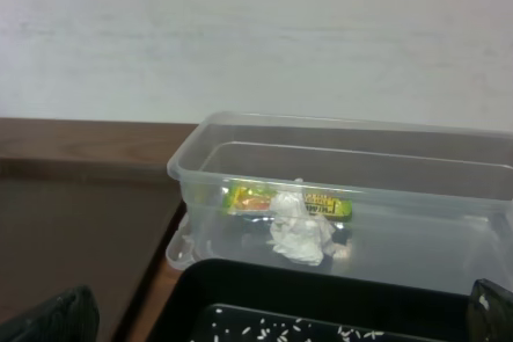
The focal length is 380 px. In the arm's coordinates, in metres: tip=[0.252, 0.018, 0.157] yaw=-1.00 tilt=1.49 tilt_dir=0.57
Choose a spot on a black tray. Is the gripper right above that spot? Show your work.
Black tray: pixel (256, 293)
Going straight down, the gripper lands: below the picture
Error right in the picture ≈ -0.016 m
Error up in the picture ≈ 0.142 m
Picture right, in the arm's axes = (cos(yaw), sin(yaw)) = (cos(-1.00), sin(-1.00)) = (0.540, -0.841)
Picture up, in the arm's axes = (-sin(yaw), cos(yaw)) = (0.841, 0.540)
Move = error right × picture right + error up × picture up = -0.016 × (0.540, -0.841) + 0.142 × (0.841, 0.540) = (0.111, 0.090) m
Goal = tip + move = (0.252, 0.018) + (0.111, 0.090) = (0.363, 0.108) m
Length of the move = √(0.111² + 0.090²) = 0.143 m
Lined up (within 0.02 m)? 0.143 ≥ 0.02, so no
